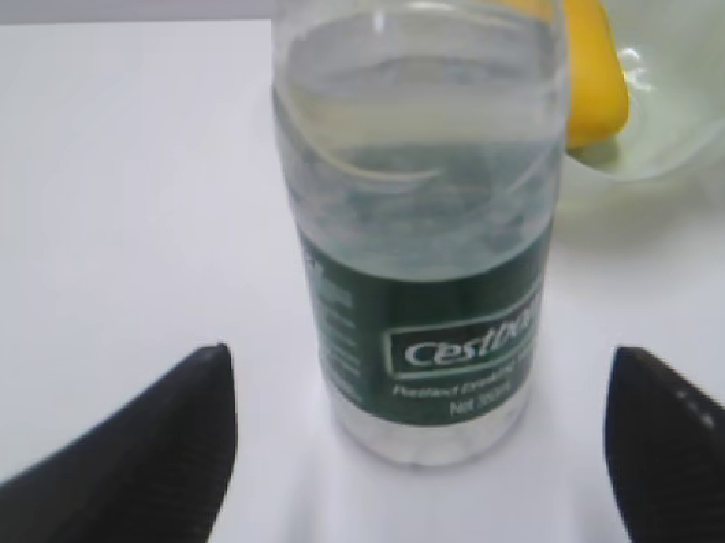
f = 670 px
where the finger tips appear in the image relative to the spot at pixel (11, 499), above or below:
above
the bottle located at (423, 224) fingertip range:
30mm
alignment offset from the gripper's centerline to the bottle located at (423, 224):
right 1mm, then up 26mm
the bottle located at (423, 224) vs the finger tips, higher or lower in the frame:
higher
